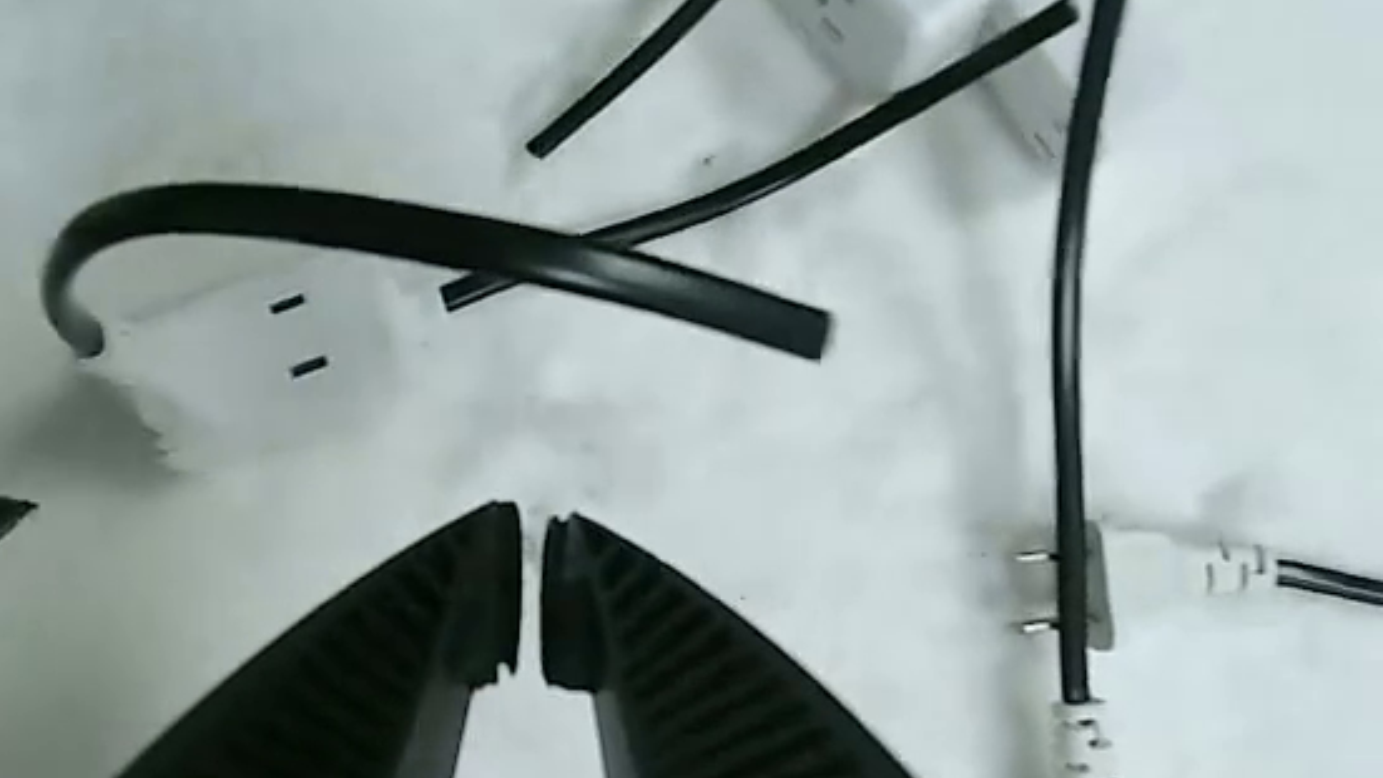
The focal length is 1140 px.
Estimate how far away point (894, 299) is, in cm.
22.5
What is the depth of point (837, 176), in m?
0.23
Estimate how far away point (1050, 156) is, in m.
0.22
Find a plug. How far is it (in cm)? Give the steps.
Location: (259, 362)
Edge pixels: (131, 401), (388, 325)
Size in the image = sqrt((388 - 131)**2 + (401 - 325)**2) = 268 px
Actual size ~ 5.1 cm
Depth = focal length * actual size / size in the image = 1140 * 5.1 / 268 = 21.7 cm
